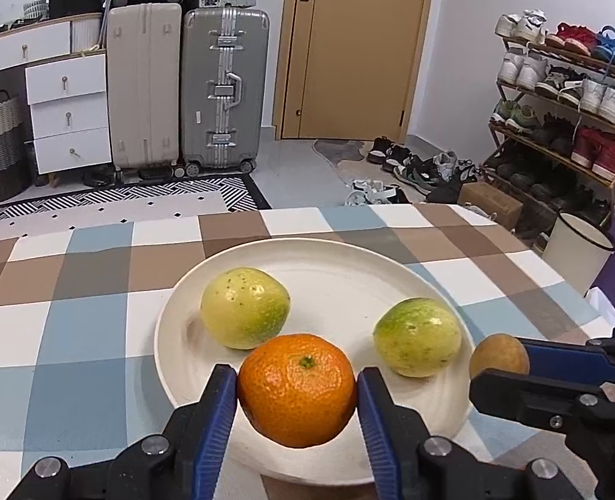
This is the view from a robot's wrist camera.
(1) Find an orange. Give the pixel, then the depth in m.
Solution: (298, 388), 0.11 m
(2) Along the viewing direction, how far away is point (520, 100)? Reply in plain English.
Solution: I'd say 1.43 m.
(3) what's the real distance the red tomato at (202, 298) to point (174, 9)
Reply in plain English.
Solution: There isn't a red tomato in this view.
